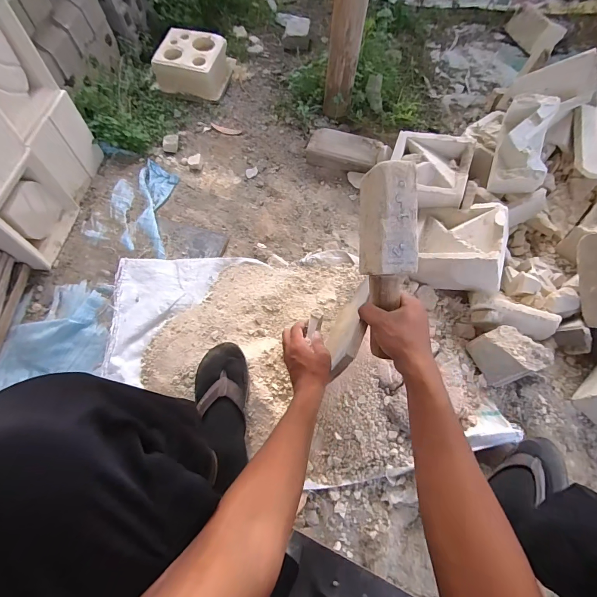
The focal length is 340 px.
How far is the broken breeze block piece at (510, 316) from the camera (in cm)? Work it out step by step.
Edges: (469, 307), (559, 325)
Real span ~ 20.2 cm
Apparent span = sqrt((559 - 469)**2 + (325 - 307)**2) = 92 px
Depth = focal length * real span / apparent span = 340 * 20.2 / 92 = 74.7 cm
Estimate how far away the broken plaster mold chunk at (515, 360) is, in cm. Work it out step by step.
Edges: (484, 379), (549, 349)
Real span ~ 15.1 cm
Apparent span = sqrt((549 - 484)**2 + (379 - 349)**2) = 72 px
Depth = focal length * real span / apparent span = 340 * 15.1 / 72 = 71.3 cm
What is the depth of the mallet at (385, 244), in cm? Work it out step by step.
Edges: (389, 160), (388, 311)
Real span ~ 20.2 cm
Apparent span = sqrt((389 - 388)**2 + (311 - 160)**2) = 151 px
Depth = focal length * real span / apparent span = 340 * 20.2 / 151 = 45.5 cm
